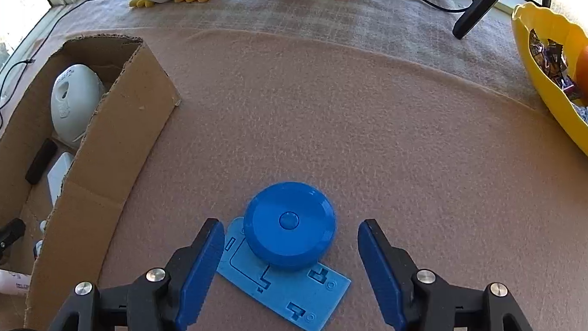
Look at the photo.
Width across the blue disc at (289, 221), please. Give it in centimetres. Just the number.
4.9

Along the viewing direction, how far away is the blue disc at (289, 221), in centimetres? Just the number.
13.6

